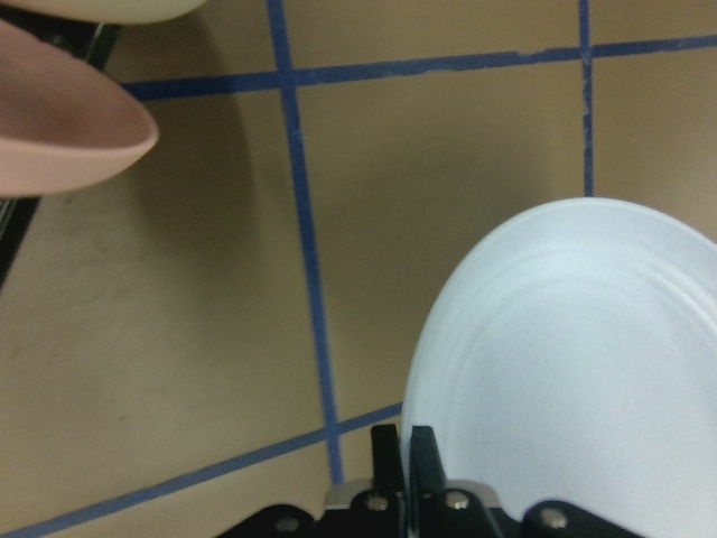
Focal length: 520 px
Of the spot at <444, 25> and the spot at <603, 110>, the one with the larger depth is the spot at <603, 110>.
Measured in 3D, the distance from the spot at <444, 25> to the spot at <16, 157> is 29.4 centimeters.
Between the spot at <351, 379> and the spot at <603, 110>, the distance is 29.4 centimeters.
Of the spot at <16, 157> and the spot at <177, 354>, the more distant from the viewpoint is the spot at <177, 354>.
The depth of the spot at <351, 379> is 37.4 centimeters.
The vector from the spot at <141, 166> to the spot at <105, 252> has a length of 5.3 centimeters.
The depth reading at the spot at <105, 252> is 29.7 centimeters.
